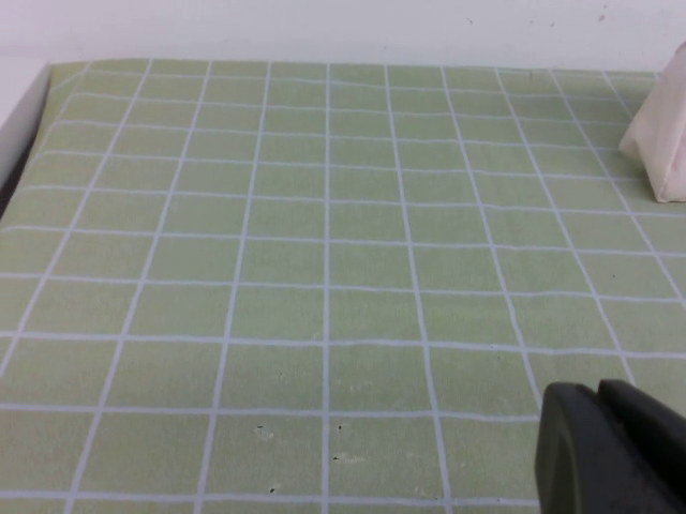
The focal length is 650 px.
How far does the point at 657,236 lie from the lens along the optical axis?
40.5cm

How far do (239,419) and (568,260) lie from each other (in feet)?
0.70

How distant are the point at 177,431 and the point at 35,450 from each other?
0.06m

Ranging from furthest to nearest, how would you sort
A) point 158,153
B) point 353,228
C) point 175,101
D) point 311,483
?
1. point 175,101
2. point 158,153
3. point 353,228
4. point 311,483

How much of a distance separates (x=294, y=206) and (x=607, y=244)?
19.3cm

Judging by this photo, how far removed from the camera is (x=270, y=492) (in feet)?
0.85

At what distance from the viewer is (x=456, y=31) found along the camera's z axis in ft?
1.87

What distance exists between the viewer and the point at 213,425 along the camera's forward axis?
28.1cm

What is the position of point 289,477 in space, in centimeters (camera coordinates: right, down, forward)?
(-2.0, 8.6, 26.4)

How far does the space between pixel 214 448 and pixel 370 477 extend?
0.07 meters

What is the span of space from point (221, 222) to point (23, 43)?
11.85 inches

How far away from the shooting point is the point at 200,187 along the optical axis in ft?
1.37

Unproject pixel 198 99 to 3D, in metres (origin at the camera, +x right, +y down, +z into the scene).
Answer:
(-0.109, -0.130, 0.508)

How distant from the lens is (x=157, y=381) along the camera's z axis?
0.975 ft

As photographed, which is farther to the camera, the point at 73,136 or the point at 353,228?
the point at 73,136

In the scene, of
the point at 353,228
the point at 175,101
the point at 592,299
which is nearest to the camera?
the point at 592,299

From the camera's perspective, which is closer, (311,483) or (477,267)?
(311,483)

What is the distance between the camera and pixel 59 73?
1.752 feet

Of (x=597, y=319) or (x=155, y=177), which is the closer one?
(x=597, y=319)

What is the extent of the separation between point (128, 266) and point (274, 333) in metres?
0.10

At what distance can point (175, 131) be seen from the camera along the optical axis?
0.47 metres

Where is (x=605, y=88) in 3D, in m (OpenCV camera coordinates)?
(0.230, -0.153, 0.564)

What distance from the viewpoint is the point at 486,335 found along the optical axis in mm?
330
